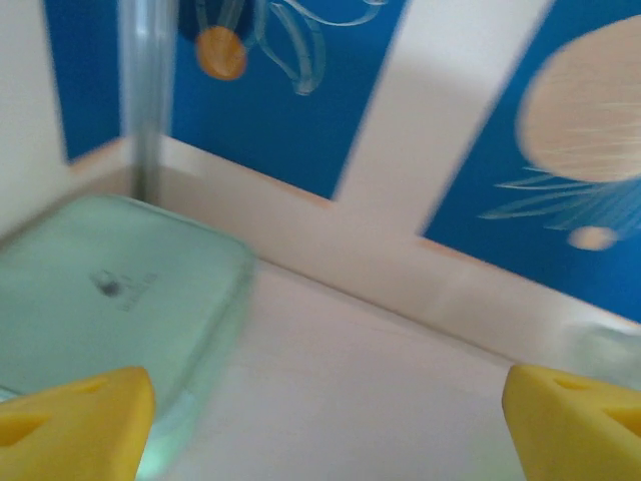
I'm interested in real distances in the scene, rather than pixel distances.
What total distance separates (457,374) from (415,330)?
0.080 metres

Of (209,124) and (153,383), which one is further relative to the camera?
(209,124)

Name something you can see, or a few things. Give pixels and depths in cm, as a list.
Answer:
- square pale-green lidded box [101, 291]: 37.0 cm

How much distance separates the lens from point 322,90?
0.461 m

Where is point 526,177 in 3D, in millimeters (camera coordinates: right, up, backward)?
(239, 72, -456)

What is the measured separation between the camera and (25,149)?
0.374m

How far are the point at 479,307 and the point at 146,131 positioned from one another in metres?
0.529

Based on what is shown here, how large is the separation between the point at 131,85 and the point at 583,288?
63.2 centimetres

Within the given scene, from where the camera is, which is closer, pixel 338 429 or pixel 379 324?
pixel 338 429

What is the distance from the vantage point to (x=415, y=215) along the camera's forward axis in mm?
520

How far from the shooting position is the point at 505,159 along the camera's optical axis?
1.478 feet

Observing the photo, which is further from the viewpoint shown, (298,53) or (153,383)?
(298,53)

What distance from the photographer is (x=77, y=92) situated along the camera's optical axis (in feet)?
1.339

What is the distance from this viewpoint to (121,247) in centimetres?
41.4

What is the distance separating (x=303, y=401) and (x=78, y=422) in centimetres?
39.7

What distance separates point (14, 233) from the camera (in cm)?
40.2

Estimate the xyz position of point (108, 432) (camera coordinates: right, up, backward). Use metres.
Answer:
(-0.042, -0.038, -0.077)

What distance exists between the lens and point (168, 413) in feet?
0.991
